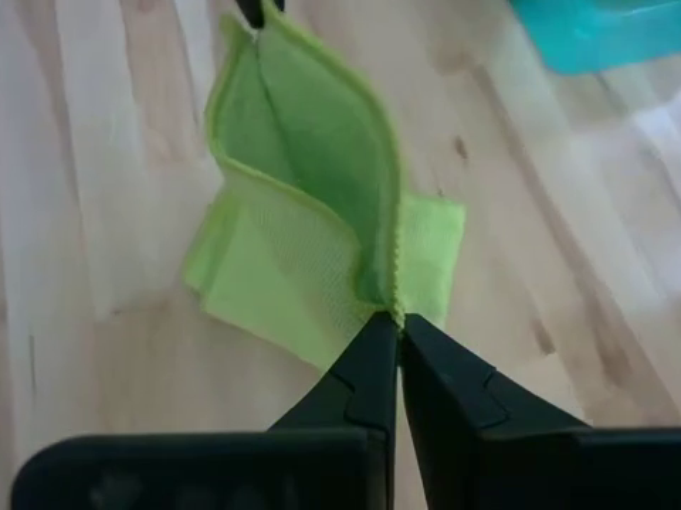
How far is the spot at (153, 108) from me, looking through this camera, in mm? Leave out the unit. 329
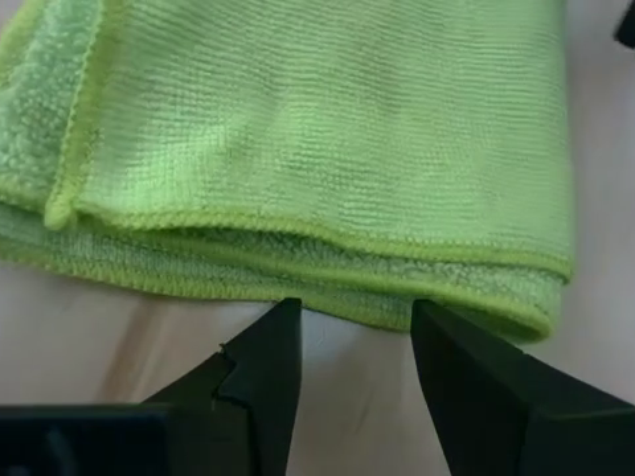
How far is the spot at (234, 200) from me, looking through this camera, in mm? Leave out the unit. 89
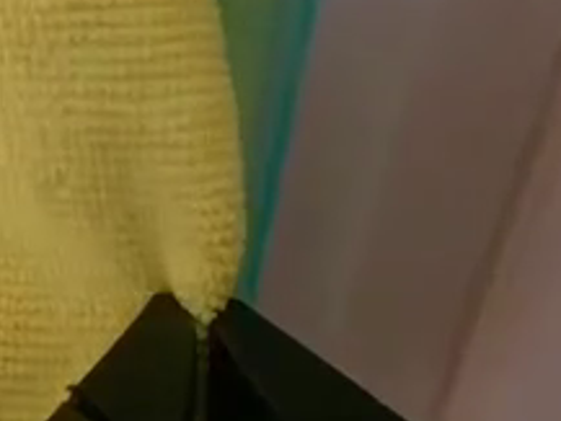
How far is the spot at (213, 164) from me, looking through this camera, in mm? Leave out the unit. 117
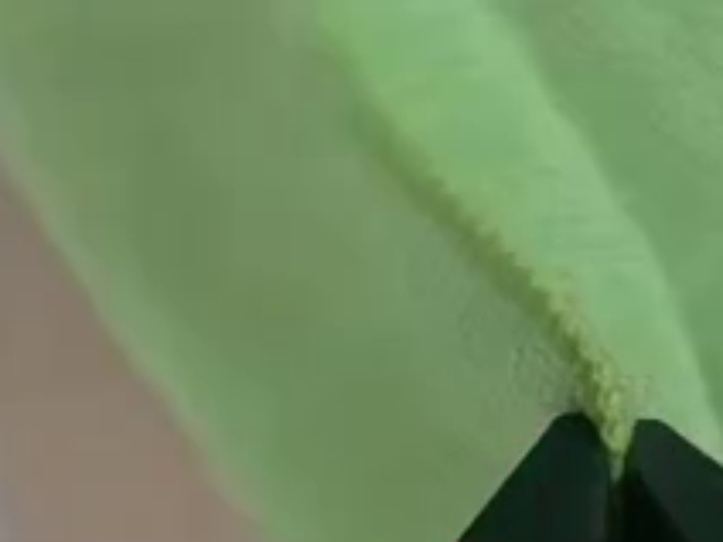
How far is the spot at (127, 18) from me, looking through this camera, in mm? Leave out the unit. 222
